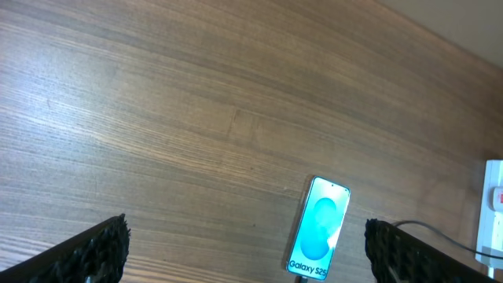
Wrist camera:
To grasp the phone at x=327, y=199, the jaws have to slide right.
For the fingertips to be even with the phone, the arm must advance 0.24 metres.
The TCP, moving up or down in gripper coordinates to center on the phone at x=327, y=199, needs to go 0.18 metres down.
